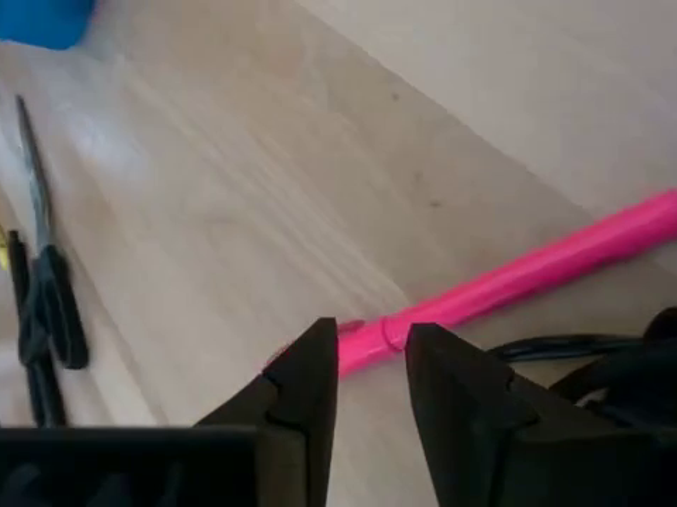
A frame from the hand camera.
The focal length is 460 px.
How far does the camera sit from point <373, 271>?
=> It's roughly 0.142 m from the lens.
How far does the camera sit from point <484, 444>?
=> It's roughly 0.065 m from the lens.
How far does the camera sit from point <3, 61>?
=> It's roughly 0.341 m from the lens.
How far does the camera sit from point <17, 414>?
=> It's roughly 0.361 m from the lens.
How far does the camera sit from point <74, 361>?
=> It's roughly 0.266 m from the lens.
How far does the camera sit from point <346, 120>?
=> It's roughly 0.146 m from the lens.
